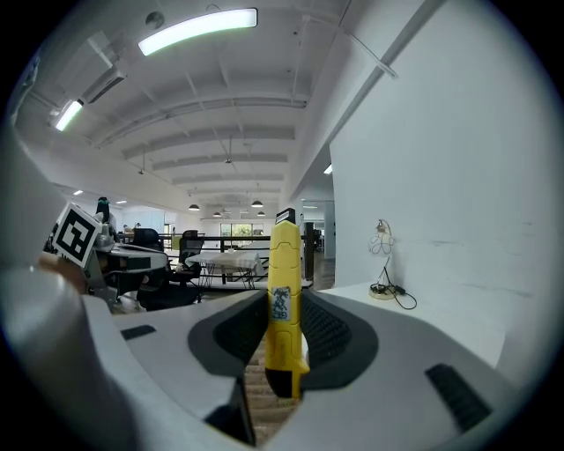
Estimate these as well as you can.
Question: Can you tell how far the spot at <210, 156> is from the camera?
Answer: Depth: 418cm.

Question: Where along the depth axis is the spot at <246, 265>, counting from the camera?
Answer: I'd say 177cm.

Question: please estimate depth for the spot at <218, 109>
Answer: Approximately 215cm.

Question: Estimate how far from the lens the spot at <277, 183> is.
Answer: I'd estimate 590cm.

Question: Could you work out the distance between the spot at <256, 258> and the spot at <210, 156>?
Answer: Straight line: 437cm.

